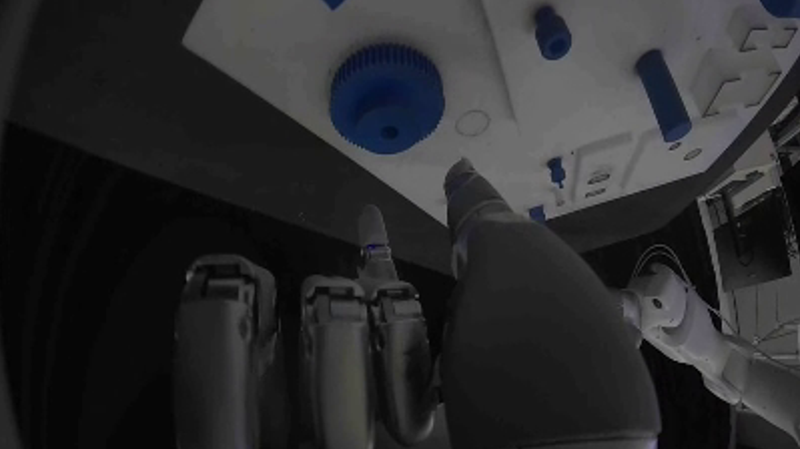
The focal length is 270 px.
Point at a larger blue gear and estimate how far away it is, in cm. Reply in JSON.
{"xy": [383, 101], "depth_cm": 11.5}
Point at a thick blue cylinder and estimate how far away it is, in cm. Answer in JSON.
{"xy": [668, 107], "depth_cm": 9.6}
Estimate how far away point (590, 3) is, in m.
0.082
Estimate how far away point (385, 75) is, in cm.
11.0
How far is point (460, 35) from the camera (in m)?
0.111
